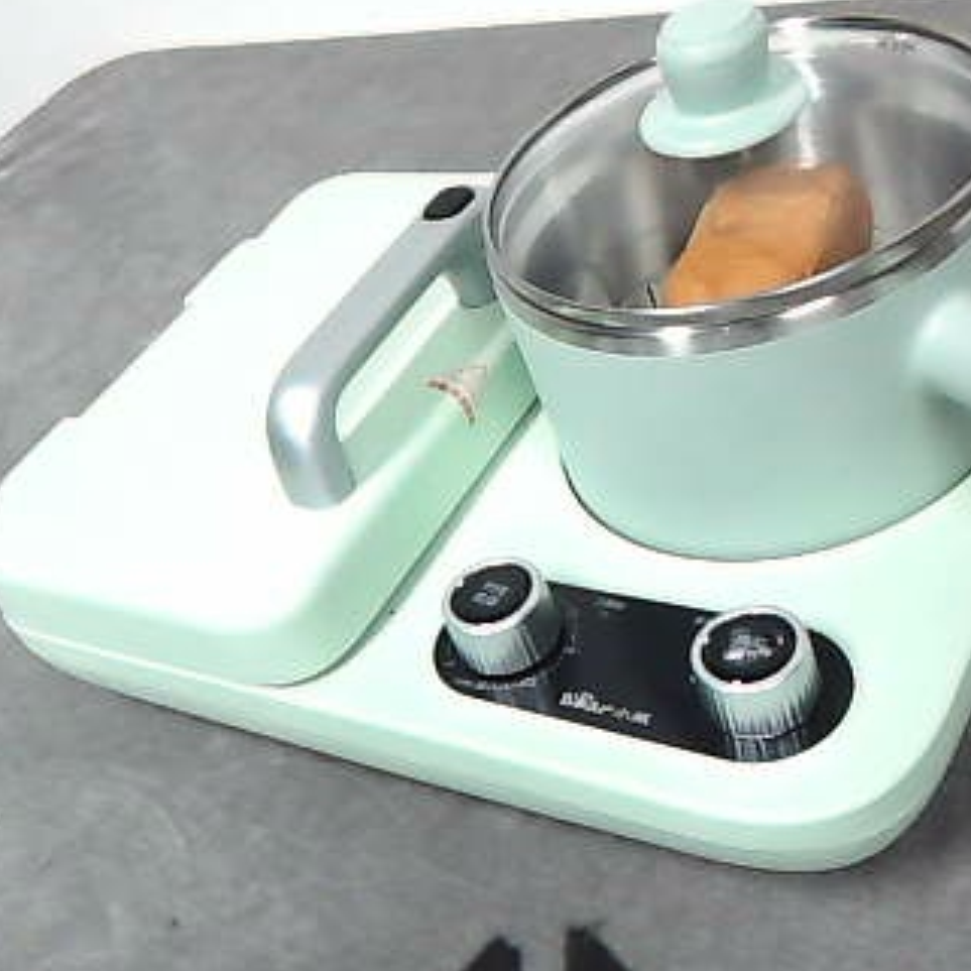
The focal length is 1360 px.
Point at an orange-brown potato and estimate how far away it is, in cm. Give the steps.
Pixel: (766, 234)
Opposite edges: (677, 256), (865, 198)
Size in pixels = sqrt((865 - 677)**2 + (256 - 198)**2) = 197 px
True size ~ 5.9 cm
Depth = focal length * true size / size in pixels = 1360 * 5.9 / 197 = 40.7 cm
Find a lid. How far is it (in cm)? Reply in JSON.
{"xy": [748, 149], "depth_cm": 37.8}
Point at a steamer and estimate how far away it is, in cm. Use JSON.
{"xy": [784, 388], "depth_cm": 36.8}
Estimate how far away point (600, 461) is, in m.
0.418
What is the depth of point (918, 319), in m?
0.363
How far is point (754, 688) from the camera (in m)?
0.364
